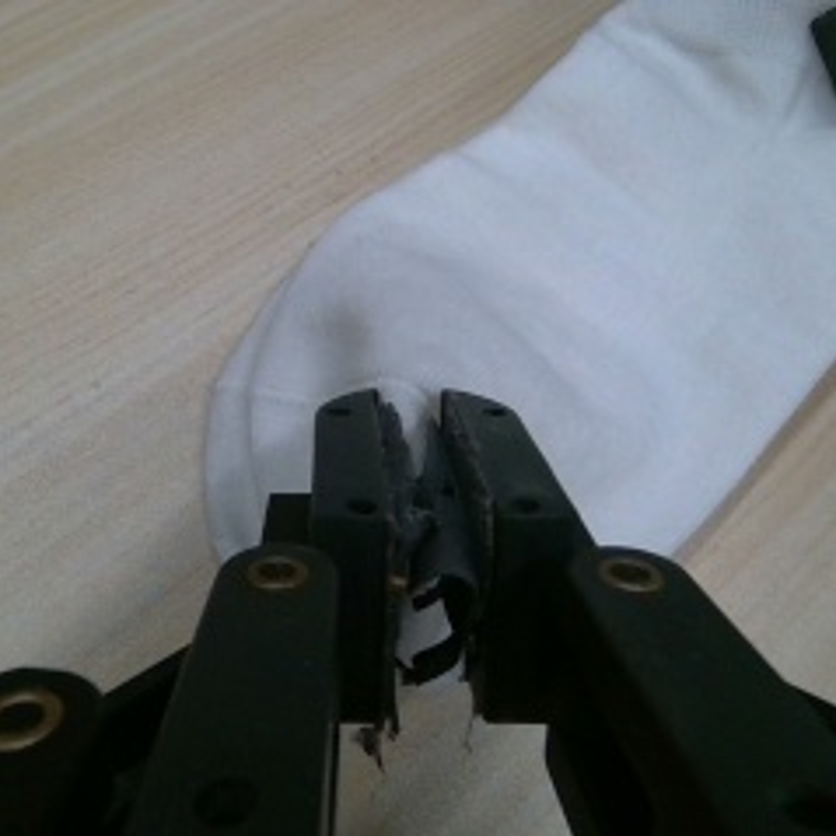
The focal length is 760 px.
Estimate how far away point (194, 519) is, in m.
0.12
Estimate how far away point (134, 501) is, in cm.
11.9
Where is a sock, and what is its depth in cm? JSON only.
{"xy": [627, 267], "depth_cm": 14.3}
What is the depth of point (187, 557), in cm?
11.7
